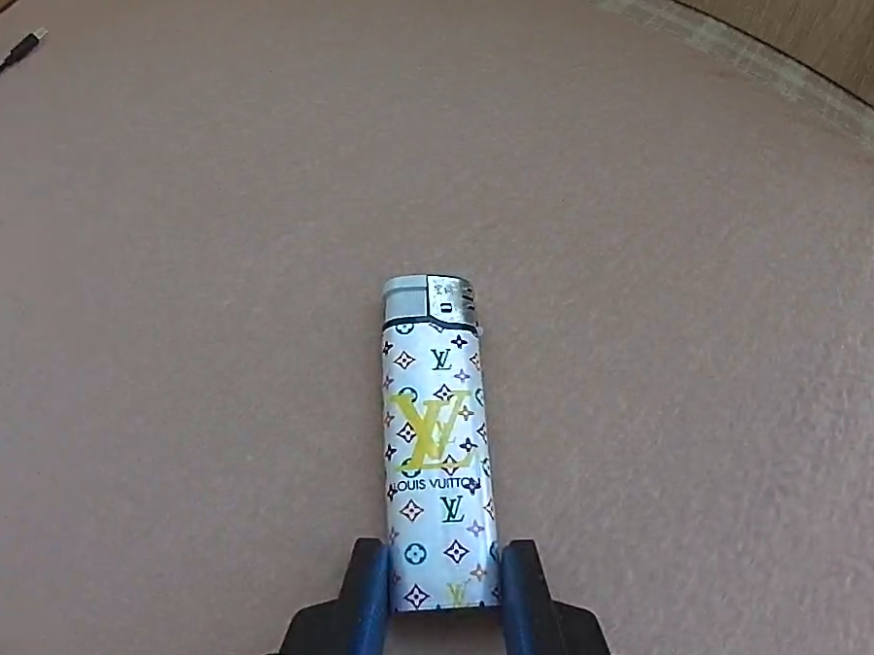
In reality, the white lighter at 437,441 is 2 centimetres wide.
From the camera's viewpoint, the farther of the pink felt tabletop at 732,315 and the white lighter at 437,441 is the pink felt tabletop.
